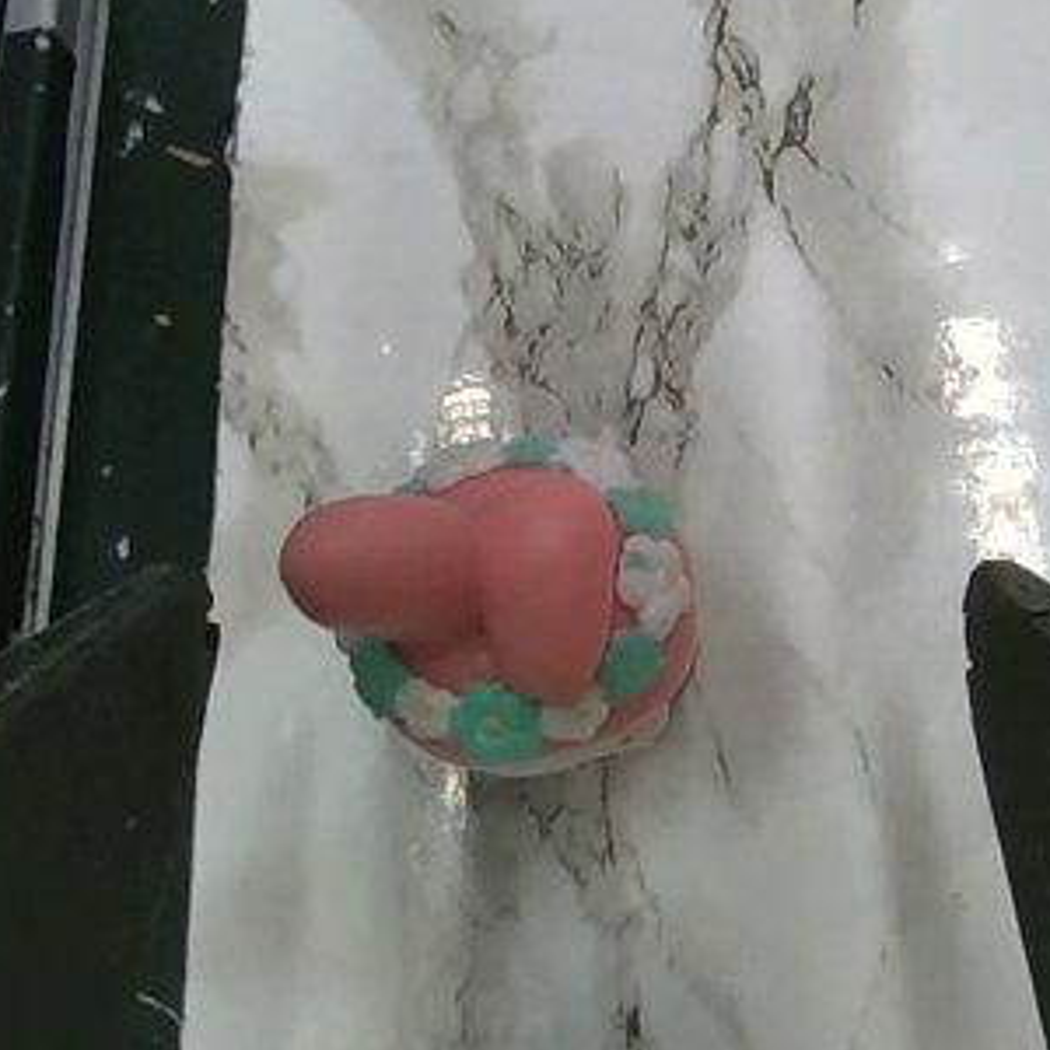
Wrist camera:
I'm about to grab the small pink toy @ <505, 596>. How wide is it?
About 4.1 centimetres.

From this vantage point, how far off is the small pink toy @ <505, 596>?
About 14.9 centimetres.

